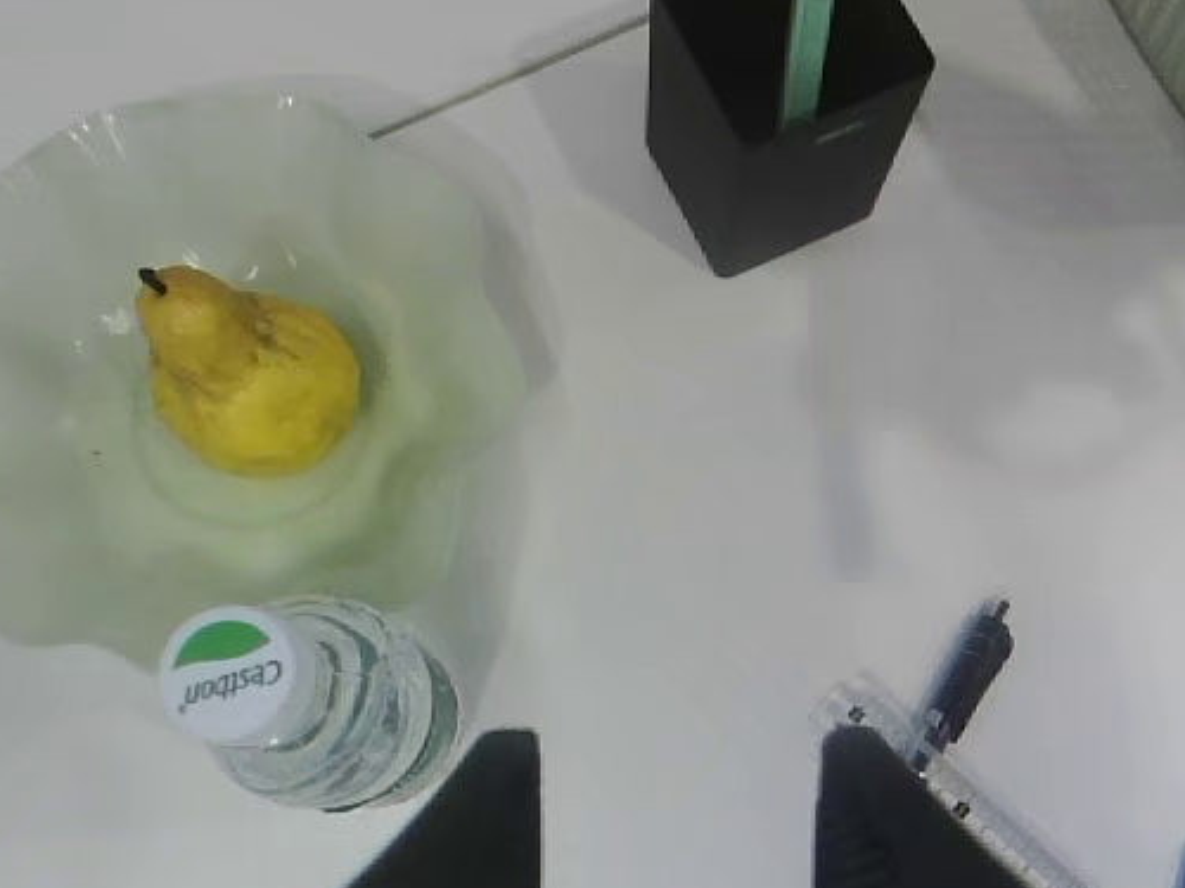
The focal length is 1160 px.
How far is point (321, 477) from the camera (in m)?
0.454
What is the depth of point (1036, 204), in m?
0.496
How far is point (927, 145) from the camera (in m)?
0.501
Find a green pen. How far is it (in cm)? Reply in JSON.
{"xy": [802, 58], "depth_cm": 43.2}
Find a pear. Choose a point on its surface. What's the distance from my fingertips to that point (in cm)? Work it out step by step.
Where the fingertips would meet: pixel (681, 812), depth ≈ 12.0 cm
Pear: pixel (254, 368), depth ≈ 39.8 cm
Ahead = object depth - fingertip depth = 39.8 - 12.0 = 27.8 cm
Right of the fingertips ≈ -14.0 cm
Down from the fingertips ≈ -7.9 cm
Total distance = √(ahead² + right² + down²) = √(27.8² + (-14.0)² + (-7.9)²) = 32.1 cm
